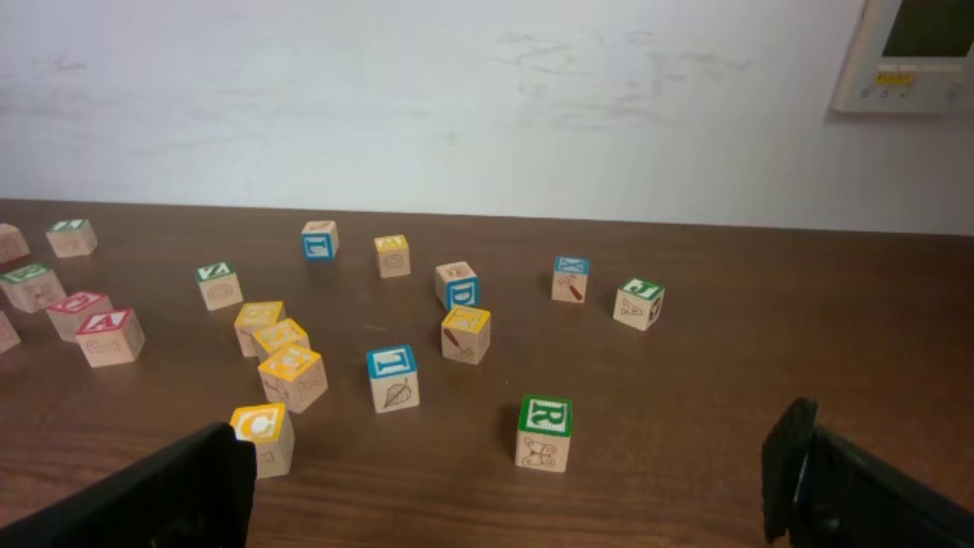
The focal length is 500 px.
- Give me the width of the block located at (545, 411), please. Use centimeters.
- 2.9 centimeters.
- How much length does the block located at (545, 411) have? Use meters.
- 0.042 meters.
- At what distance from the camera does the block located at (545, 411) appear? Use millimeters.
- 295 millimeters.
